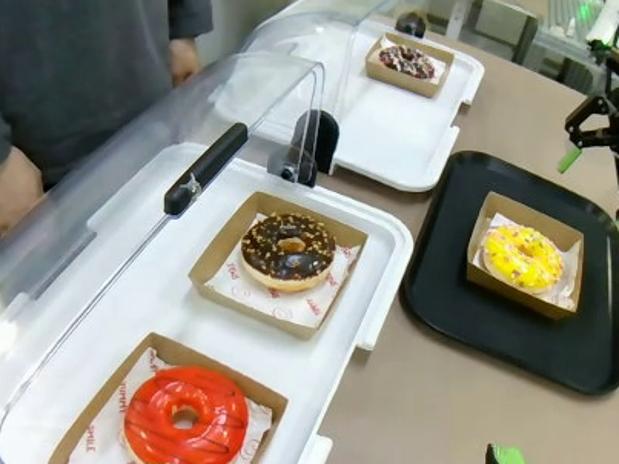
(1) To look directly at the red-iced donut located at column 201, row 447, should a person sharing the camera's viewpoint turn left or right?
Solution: left
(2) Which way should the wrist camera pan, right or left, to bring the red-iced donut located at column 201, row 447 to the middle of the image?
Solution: left
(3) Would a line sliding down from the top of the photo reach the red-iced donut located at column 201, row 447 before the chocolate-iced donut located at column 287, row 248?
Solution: no
